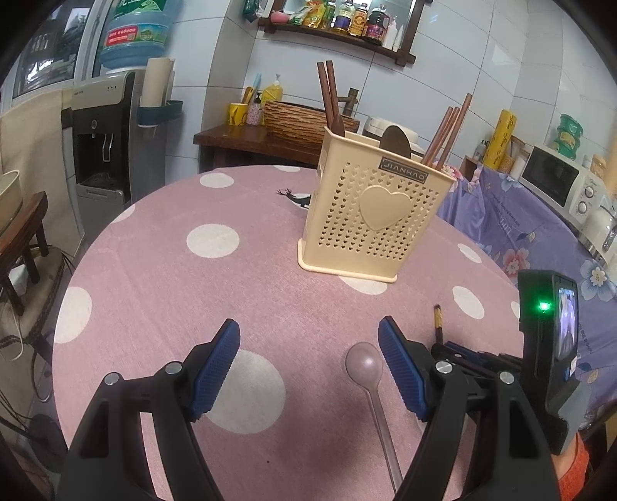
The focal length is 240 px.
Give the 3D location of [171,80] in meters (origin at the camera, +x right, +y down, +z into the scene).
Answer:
(-0.520, -0.675, 0.586)

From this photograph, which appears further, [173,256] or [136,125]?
[136,125]

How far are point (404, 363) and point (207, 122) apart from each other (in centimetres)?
98.6

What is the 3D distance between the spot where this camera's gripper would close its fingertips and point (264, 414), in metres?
0.084

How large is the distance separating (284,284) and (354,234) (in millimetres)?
93

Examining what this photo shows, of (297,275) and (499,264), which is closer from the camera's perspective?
(297,275)

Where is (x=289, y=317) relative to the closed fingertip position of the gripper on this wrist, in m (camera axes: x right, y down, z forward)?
(-0.018, 0.020, 0.086)

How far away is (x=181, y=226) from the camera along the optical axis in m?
0.283

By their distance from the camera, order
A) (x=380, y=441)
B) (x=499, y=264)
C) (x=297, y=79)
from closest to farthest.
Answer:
(x=380, y=441) < (x=499, y=264) < (x=297, y=79)

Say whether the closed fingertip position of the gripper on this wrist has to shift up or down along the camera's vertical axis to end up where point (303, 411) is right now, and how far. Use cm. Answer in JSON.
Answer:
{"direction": "down", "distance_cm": 7.9}

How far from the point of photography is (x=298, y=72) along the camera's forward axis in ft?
2.925

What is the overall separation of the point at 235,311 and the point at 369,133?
2.390 ft

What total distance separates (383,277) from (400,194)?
0.117 meters

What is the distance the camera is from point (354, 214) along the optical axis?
23.2 centimetres

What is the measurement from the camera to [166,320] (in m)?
0.177

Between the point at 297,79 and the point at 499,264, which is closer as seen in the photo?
the point at 499,264

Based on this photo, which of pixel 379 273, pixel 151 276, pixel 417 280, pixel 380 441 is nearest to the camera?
pixel 380 441

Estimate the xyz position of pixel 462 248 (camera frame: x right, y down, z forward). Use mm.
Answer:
(346, -23, 454)

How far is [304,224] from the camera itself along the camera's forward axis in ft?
1.177

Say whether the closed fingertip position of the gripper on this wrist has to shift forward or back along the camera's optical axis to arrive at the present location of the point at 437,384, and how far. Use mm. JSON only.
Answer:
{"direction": "back", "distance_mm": 64}

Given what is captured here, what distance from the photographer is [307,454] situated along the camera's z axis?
0.122 meters

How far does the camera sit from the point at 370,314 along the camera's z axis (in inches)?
9.57

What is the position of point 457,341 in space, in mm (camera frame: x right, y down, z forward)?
(183, 102, 236)

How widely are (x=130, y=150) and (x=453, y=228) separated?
39.70 inches

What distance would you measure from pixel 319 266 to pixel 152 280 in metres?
0.189

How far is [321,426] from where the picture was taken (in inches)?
5.56

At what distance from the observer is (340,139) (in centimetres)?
18.1
